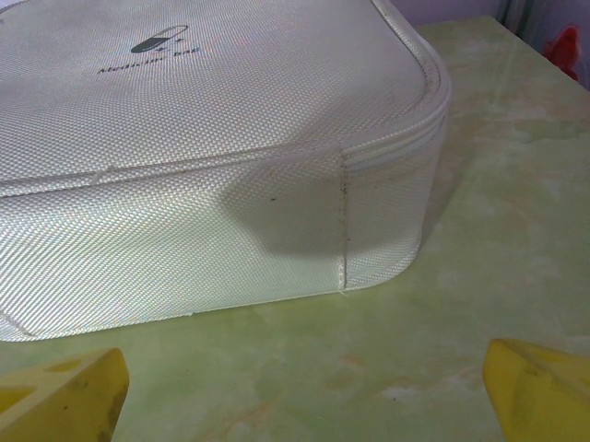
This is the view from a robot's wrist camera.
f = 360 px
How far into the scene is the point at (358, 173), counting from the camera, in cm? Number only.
12.3
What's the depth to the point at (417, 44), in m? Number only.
0.156
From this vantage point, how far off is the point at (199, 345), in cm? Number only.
17.1
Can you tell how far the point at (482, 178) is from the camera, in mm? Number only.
228
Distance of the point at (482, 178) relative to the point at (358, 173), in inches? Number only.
5.6
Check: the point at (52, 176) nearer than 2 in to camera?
no
